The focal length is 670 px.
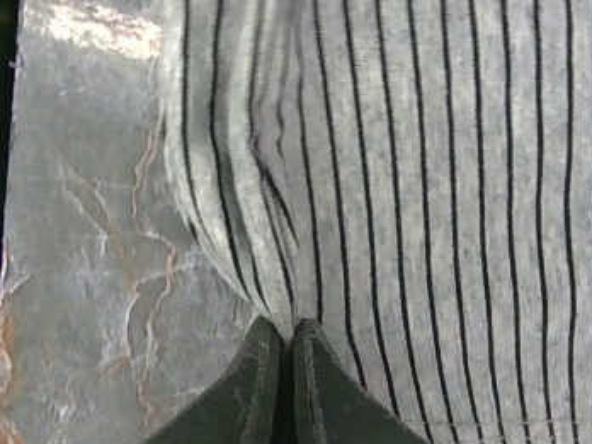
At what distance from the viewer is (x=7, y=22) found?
13.3 cm

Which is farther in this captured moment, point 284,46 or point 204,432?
point 284,46

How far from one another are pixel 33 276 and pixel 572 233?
0.407 ft

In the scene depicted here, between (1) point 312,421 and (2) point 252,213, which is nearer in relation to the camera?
(1) point 312,421

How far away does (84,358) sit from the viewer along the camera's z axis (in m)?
0.163

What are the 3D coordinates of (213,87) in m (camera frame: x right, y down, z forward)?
(-0.017, -0.027, 0.135)

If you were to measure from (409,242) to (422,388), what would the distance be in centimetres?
4.0

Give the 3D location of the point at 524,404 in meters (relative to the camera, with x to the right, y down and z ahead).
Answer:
(0.058, 0.046, 0.166)

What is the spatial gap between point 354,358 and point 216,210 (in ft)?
0.167

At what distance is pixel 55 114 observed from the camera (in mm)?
140

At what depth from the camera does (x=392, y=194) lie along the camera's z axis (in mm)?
144

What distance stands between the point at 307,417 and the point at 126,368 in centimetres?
8.1

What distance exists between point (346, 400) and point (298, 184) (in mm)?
58

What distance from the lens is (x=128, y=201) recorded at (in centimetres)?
14.8

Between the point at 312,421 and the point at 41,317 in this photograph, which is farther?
the point at 41,317

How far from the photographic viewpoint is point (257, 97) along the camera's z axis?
13.4 centimetres

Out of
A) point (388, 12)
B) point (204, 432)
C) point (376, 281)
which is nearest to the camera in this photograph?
point (204, 432)

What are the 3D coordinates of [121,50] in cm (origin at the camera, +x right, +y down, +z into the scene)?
(-3.5, -3.5, 13.6)

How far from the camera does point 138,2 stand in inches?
5.20

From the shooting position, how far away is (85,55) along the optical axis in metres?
0.136

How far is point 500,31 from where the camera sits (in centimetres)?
13.2

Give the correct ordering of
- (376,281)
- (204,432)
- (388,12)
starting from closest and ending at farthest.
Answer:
(204,432)
(388,12)
(376,281)

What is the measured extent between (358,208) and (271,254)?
0.021 m
